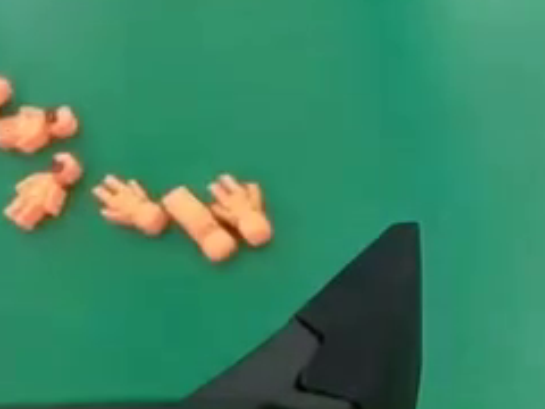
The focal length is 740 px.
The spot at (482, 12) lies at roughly 0.35 m from the camera.
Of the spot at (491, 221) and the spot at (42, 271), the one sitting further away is the spot at (42, 271).
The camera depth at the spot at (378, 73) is 0.35 m.
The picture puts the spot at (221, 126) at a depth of 0.36 m.
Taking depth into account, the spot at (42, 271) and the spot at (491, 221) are 0.19 m apart.
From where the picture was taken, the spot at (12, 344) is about 0.33 m away.
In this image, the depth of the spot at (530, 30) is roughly 0.34 m.
